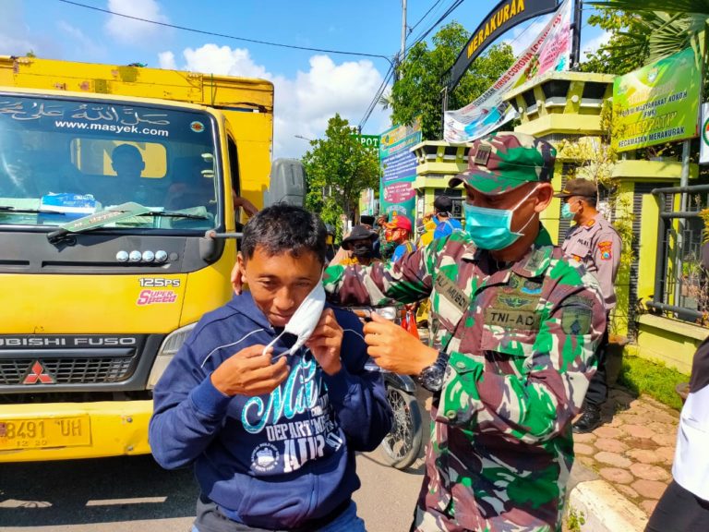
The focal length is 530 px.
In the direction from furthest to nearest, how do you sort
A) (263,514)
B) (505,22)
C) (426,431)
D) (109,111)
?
(505,22)
(426,431)
(109,111)
(263,514)

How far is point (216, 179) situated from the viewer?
3.44 m

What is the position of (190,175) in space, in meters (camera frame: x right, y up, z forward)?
(-1.07, 0.60, 3.44)

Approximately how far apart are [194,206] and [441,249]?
2037 mm

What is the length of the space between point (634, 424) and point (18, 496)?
4307 millimetres

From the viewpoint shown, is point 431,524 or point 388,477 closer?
point 431,524

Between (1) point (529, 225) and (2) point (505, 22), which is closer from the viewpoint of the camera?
(1) point (529, 225)

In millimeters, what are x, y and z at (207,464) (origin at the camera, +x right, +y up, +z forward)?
(-402, -541, 1434)

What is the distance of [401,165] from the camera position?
18672 millimetres

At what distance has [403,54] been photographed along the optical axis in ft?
64.8

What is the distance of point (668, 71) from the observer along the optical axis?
4879 millimetres

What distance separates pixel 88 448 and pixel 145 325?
0.68 metres

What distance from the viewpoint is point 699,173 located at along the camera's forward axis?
5758 mm

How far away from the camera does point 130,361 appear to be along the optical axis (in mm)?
2852

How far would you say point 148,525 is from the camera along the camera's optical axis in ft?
9.49

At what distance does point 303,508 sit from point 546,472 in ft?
2.36

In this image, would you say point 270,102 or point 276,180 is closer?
point 276,180

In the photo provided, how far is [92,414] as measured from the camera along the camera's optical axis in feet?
8.87

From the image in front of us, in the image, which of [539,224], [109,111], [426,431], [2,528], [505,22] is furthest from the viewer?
[505,22]

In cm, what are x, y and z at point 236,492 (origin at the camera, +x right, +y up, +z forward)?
(-31, -60, 139)

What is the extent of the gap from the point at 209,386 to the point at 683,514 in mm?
1623

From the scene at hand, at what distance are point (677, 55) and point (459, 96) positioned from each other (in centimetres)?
1381

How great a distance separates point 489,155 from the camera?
5.11 ft
